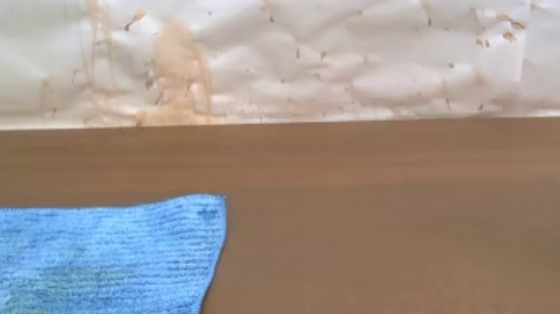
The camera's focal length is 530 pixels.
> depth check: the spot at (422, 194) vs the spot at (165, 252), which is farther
the spot at (422, 194)
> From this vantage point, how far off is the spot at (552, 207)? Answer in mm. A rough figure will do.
about 436 millimeters
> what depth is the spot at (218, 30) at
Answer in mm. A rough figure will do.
about 592 millimeters
